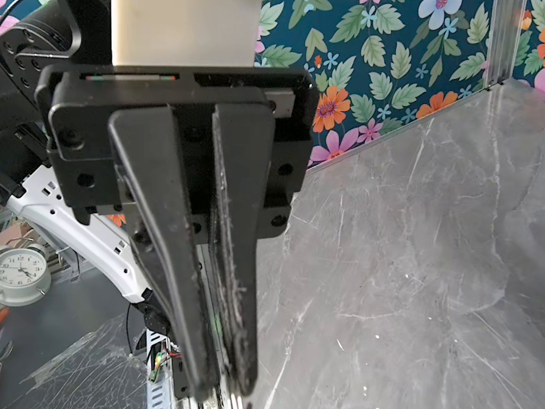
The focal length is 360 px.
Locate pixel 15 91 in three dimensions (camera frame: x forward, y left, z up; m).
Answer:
(0.237, 0.179, 0.074)

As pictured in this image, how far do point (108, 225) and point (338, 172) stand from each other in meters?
0.472

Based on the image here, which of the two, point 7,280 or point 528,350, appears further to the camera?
point 7,280

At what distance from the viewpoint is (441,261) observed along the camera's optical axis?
553 mm

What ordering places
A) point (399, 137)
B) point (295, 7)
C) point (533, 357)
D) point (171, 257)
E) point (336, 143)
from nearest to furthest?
1. point (171, 257)
2. point (533, 357)
3. point (295, 7)
4. point (399, 137)
5. point (336, 143)

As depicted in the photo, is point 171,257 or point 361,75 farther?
point 361,75

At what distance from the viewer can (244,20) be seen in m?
0.121

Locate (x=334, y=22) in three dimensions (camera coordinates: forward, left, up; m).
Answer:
(0.703, -0.113, 0.316)

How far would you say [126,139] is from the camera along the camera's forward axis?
0.107m

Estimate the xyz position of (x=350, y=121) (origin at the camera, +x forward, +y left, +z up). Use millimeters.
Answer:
(833, -171, 173)

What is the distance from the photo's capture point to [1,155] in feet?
1.214

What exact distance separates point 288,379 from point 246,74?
0.445 m

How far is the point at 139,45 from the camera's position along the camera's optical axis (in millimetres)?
118

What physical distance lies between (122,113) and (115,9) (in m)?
0.029

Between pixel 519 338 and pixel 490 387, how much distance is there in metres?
0.073

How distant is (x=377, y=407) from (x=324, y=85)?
57.0cm

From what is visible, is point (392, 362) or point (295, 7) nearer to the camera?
point (392, 362)

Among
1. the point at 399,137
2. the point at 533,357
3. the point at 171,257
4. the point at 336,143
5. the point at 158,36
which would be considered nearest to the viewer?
the point at 171,257

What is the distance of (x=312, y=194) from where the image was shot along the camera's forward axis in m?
0.734

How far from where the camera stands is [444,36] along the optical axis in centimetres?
78.6

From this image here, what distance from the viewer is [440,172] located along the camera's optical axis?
2.227 ft

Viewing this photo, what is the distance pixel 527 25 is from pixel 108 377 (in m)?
0.991

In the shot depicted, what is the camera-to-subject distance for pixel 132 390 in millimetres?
525
